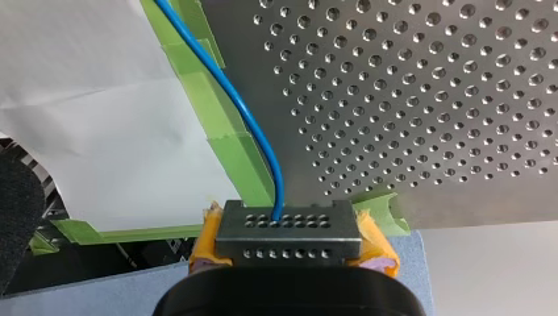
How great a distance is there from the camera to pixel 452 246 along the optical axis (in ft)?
1.396

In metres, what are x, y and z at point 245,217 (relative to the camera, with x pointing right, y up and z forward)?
(-0.010, -0.014, 0.115)

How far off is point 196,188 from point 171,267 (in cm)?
11.5

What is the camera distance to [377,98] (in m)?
0.303

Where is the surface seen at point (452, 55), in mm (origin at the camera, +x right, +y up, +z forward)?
(118, 78, 274)

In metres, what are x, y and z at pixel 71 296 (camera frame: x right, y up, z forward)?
(-0.270, -0.165, 0.514)

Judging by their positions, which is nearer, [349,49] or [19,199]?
[349,49]

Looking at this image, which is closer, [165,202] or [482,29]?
[482,29]

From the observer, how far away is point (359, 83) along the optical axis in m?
0.297

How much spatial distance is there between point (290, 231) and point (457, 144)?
0.261 m

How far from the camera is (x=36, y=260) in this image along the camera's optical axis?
594mm

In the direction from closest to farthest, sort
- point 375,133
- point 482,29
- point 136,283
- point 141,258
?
point 482,29
point 375,133
point 136,283
point 141,258

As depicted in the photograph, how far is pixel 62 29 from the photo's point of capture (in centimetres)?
32.0

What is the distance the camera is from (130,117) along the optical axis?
371 millimetres

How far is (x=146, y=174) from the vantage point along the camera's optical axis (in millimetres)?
426

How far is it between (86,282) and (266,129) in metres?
0.335

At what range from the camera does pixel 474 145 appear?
319 millimetres

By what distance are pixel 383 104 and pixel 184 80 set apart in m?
0.161

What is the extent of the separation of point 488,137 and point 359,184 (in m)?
0.115

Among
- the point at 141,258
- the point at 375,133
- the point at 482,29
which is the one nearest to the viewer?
the point at 482,29

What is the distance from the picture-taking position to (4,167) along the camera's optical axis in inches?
18.45

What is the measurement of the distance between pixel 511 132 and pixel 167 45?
271 millimetres

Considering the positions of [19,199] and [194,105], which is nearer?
[194,105]
